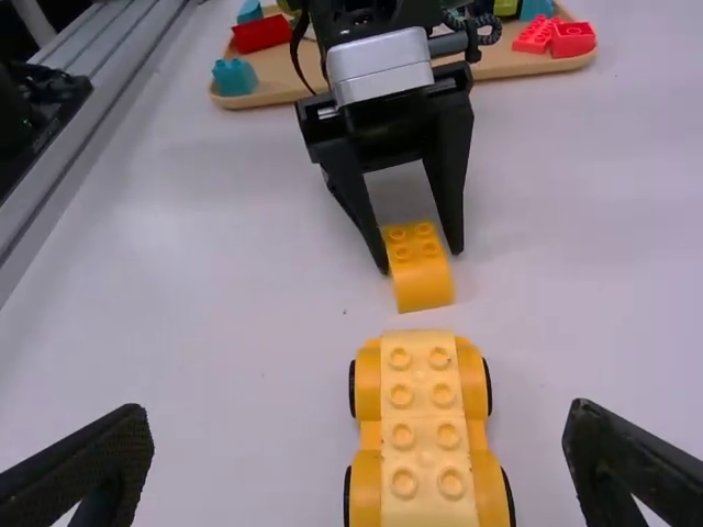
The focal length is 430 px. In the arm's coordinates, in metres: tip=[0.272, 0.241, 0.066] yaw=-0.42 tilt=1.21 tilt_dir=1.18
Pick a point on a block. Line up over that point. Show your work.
Block: at (423, 284)
Where the gripper would land: (376, 510)
Offset right in the picture ≈ 0.029 m
Offset up in the picture ≈ 0.115 m
Picture right, in the arm's axes = (cos(yaw), sin(yaw)) = (cos(-0.42), sin(-0.42)) = (0.913, -0.408)
Picture up, in the arm's axes = (-sin(yaw), cos(yaw)) = (0.408, 0.913)
Move = offset right × picture right + offset up × picture up = 0.029 × (0.913, -0.408) + 0.115 × (0.408, 0.913) = (0.073, 0.093) m
Target = tip + move = (0.272, 0.241) + (0.073, 0.093) = (0.345, 0.334) m
Length of the move = √(0.073² + 0.093²) = 0.118 m
Lined up to begin with (within 0.02 m)? 0.118 ≥ 0.02, so no
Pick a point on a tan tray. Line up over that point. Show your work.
Tan tray: at (279, 87)
Where the gripper would land: (376, 510)
Offset right in the picture ≈ -0.084 m
Offset up in the picture ≈ 0.395 m
Picture right, in the arm's axes = (cos(yaw), sin(yaw)) = (cos(-0.42), sin(-0.42)) = (0.913, -0.408)
Picture up, in the arm's axes = (-sin(yaw), cos(yaw)) = (0.408, 0.913)
Move = offset right × picture right + offset up × picture up = -0.084 × (0.913, -0.408) + 0.395 × (0.408, 0.913) = (0.084, 0.395) m
Target = tip + move = (0.272, 0.241) + (0.084, 0.395) = (0.356, 0.636) m
Length of the move = √(0.084² + 0.395²) = 0.404 m
Lined up to begin with (within 0.02 m)? 0.404 ≥ 0.02, so no
